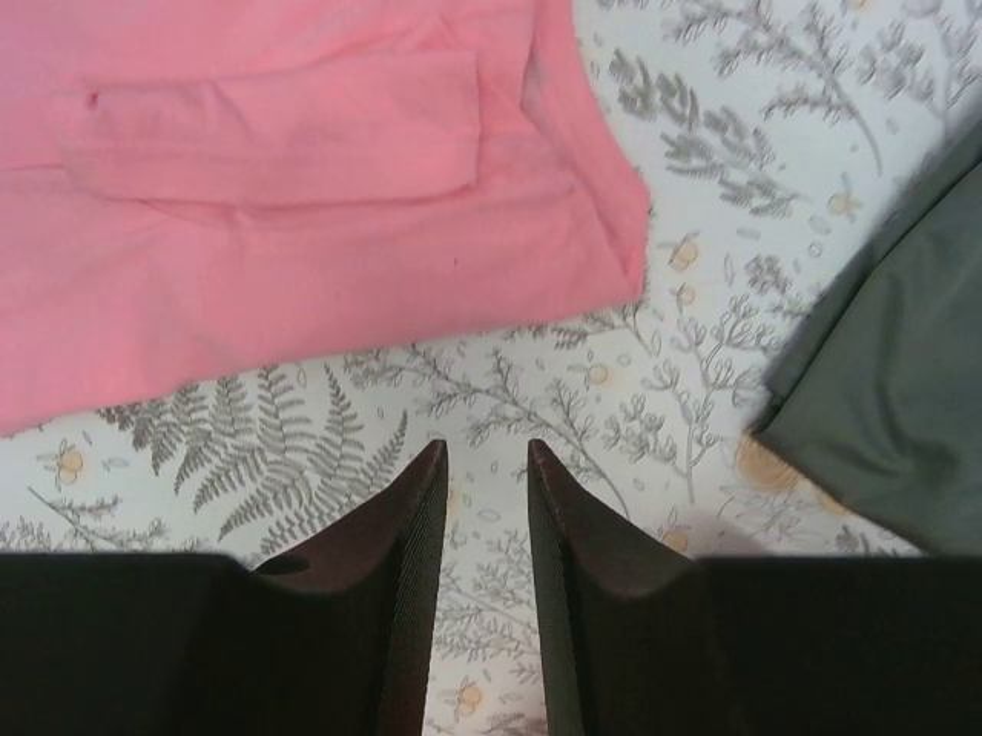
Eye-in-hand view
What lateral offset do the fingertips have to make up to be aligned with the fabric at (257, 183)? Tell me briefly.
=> Approximately 105 millimeters left.
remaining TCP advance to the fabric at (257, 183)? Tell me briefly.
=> 157 millimeters ahead.
